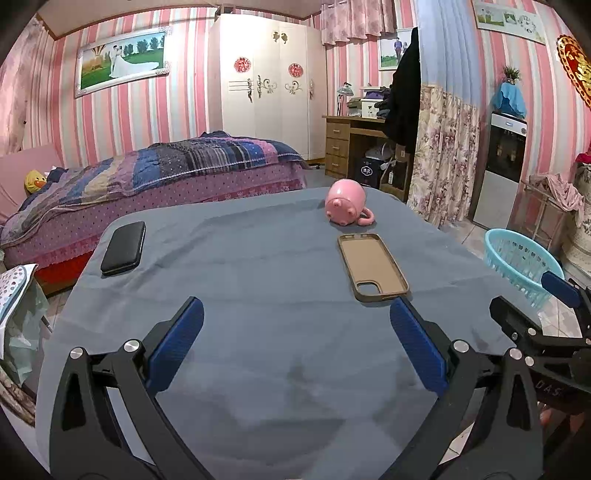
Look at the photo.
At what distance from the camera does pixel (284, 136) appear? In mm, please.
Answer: Around 2796 millimetres
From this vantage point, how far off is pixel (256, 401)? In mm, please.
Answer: Around 156 millimetres
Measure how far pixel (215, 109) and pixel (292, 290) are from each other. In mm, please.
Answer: Around 2905 millimetres
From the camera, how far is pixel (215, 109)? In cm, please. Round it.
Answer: Around 245 centimetres
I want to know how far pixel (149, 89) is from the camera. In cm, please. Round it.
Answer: Around 201 centimetres
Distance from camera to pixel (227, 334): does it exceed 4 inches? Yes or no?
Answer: Yes
